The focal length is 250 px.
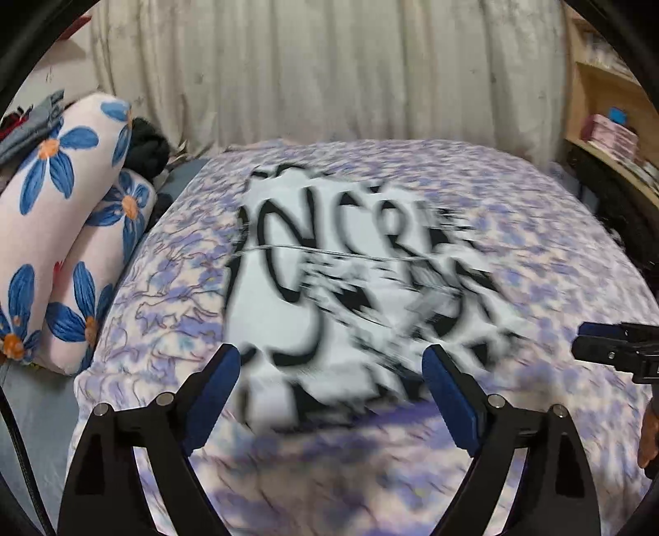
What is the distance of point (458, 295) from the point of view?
0.22 metres

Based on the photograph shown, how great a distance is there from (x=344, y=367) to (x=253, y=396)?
0.06 m

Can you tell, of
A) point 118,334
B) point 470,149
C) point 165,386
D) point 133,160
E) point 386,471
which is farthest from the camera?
point 470,149

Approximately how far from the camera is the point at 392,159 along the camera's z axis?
749mm

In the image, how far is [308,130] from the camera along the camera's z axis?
3.286 feet

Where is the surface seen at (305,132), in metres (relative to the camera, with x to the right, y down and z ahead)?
(-0.101, -0.663, 1.012)

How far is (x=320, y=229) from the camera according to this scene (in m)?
0.23

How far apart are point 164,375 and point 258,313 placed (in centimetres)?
25.0

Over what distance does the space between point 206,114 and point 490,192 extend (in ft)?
3.71

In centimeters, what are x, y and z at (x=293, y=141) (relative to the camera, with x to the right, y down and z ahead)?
(-15.7, -63.3, 103.5)

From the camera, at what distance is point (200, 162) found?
0.89 meters

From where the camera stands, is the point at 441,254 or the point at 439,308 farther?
the point at 441,254

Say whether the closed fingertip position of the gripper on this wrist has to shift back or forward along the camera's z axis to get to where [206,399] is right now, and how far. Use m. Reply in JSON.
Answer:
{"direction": "back", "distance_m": 0.057}

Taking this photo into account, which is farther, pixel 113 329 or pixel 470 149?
pixel 470 149

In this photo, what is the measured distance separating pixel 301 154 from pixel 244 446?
0.87 meters

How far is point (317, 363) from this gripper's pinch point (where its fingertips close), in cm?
3.1

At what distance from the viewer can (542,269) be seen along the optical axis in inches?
15.30

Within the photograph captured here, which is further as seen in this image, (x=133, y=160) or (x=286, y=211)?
(x=133, y=160)

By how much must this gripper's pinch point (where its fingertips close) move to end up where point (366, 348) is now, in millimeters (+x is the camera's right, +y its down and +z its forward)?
(27, 13, 42)

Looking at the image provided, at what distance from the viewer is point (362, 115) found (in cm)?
95.7

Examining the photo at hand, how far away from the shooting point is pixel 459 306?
0.709ft

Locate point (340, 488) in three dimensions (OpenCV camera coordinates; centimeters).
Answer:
(1.3, 21.3, 19.5)

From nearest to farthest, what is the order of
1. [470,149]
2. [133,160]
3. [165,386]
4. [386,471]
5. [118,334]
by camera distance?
[386,471] → [165,386] → [118,334] → [133,160] → [470,149]

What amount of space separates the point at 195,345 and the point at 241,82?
105.5 centimetres

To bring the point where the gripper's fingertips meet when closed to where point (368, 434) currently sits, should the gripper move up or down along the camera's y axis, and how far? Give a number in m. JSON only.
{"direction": "down", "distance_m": 0.131}

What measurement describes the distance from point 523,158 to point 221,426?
1.52m

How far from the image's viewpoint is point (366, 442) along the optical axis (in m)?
0.23
